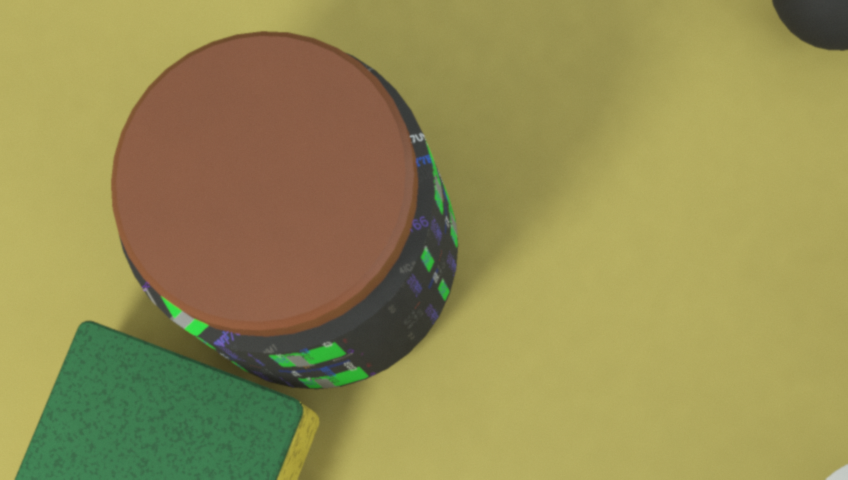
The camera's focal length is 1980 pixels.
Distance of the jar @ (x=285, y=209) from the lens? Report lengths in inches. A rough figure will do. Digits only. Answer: 21
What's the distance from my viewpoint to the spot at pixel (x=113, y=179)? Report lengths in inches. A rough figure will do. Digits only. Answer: 21
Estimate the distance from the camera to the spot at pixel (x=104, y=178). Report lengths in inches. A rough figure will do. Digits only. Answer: 25
